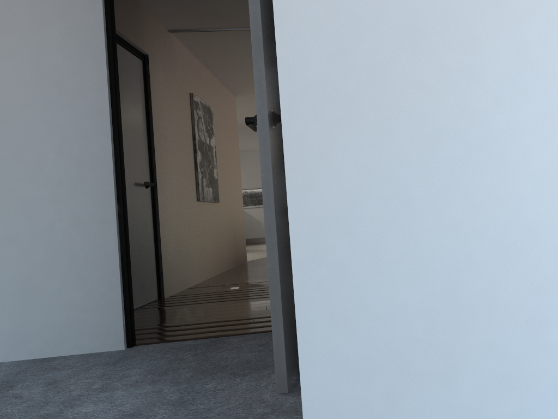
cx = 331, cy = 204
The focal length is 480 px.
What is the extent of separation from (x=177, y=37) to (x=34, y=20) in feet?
8.29

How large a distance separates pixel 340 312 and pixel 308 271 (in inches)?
4.4

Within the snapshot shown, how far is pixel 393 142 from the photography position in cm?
105

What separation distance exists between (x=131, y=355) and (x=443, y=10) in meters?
2.08

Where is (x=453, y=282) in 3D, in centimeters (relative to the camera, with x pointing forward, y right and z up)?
(104, 26, -17)

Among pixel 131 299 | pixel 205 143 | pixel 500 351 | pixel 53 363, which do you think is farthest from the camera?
pixel 205 143

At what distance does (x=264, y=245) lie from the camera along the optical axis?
11634mm

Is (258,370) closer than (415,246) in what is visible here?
No

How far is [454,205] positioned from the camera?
104 centimetres

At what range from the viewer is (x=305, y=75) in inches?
41.9

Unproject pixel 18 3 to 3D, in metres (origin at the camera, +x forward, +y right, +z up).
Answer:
(2.41, -1.57, 1.01)

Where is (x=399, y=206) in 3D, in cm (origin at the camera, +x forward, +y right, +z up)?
(105, 15, 0)

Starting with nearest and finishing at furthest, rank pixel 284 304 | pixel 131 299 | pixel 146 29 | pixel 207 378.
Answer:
pixel 284 304 < pixel 207 378 < pixel 131 299 < pixel 146 29

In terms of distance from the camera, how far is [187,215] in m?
4.78

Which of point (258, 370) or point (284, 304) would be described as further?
point (258, 370)

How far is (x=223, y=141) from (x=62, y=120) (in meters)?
4.00

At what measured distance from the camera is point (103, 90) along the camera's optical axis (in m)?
2.45

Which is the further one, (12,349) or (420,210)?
(12,349)

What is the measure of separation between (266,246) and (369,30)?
854mm

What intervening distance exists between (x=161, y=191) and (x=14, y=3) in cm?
199

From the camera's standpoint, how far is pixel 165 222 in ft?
13.9

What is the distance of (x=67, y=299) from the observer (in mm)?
2396

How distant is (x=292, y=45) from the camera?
107cm
